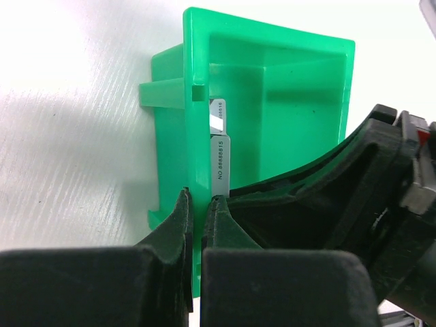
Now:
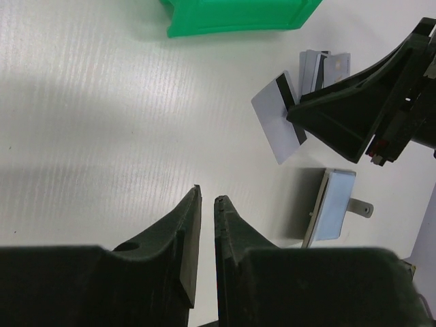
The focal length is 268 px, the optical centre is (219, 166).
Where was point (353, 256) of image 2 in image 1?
on the gripper
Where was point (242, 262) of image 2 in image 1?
on the gripper
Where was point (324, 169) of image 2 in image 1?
hidden
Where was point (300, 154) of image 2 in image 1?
hidden
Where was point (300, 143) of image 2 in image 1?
hidden
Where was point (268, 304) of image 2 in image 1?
on the gripper
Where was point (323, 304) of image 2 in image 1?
on the gripper
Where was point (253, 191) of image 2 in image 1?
hidden
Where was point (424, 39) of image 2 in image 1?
moved
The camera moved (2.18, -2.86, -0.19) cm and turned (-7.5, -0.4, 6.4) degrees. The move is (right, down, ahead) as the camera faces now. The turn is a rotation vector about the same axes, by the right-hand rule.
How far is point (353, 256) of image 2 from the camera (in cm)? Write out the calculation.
In image 1: it moves with the camera, so can't triangulate
Estimated depth ≈ 3.3 cm
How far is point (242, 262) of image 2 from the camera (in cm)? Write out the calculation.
In image 1: it moves with the camera, so can't triangulate
Estimated depth ≈ 3.8 cm
